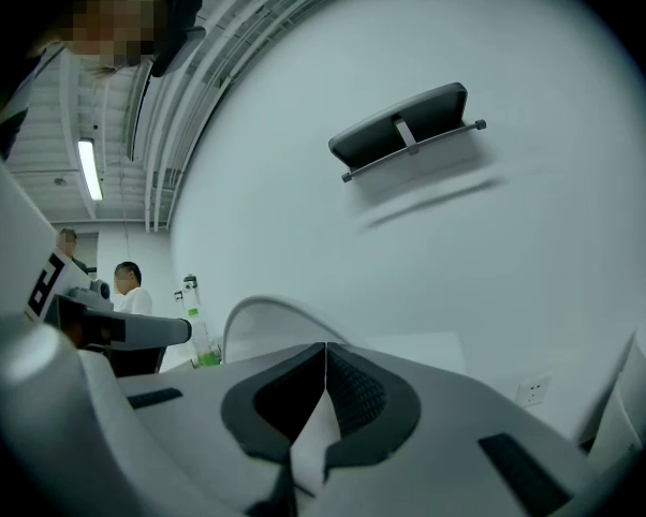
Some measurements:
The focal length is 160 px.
Locate the dark shelf with one point.
Answer: (405, 133)
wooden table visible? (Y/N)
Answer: N.
